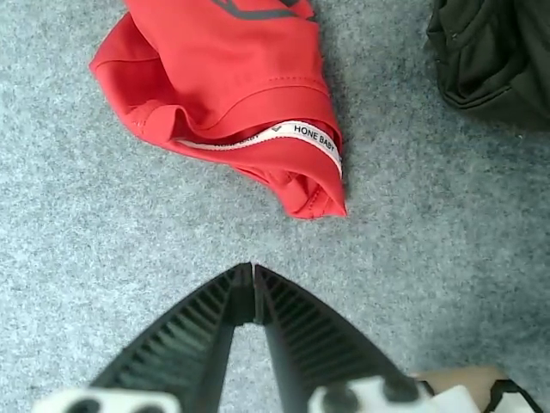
1. Is it more than 30 centimetres from the camera to the red shirt seen at column 233, row 77?
No
2. How far is the point at column 334, row 171 from me, looking through this camera?
21.0 centimetres
3. Guess how far the point at column 304, row 153 is from the lens.
19.5 centimetres
4. which of the point at column 521, row 21 and the point at column 398, row 141 does the camera see from farther away
The point at column 398, row 141
